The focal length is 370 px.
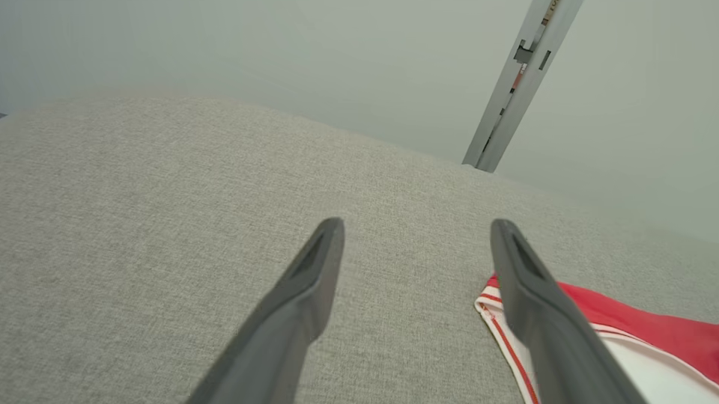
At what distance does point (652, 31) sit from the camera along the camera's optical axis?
22.68 inches

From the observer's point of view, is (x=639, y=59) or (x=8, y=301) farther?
(x=639, y=59)

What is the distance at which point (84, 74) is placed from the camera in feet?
2.456

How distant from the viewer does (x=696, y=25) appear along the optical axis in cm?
56.0

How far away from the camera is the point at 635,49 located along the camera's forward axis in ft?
1.953

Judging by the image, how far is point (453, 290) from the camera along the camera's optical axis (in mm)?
251

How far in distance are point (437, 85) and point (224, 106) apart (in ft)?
1.317

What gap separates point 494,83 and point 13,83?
37.11 inches

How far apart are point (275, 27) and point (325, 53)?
9.2 cm

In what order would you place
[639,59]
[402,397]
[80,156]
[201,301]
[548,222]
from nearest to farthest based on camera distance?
[402,397] < [201,301] < [80,156] < [548,222] < [639,59]

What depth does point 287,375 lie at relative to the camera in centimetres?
7.0

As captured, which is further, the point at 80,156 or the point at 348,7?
the point at 348,7

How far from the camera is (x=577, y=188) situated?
74.9cm

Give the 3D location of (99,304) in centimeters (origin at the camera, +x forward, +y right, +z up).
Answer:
(19.8, -13.2, -5.3)

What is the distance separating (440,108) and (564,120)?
0.811 ft

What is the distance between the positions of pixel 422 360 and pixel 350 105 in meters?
0.583

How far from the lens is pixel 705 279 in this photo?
0.347 meters

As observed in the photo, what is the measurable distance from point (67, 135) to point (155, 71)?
47.4cm

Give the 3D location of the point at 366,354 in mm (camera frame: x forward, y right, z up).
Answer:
(202, 4, -86)

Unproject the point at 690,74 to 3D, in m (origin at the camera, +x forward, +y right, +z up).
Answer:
(0.600, 0.617, 0.242)

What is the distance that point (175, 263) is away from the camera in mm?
227

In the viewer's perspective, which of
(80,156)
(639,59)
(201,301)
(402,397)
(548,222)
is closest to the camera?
(402,397)

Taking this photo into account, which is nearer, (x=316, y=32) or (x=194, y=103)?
(x=194, y=103)
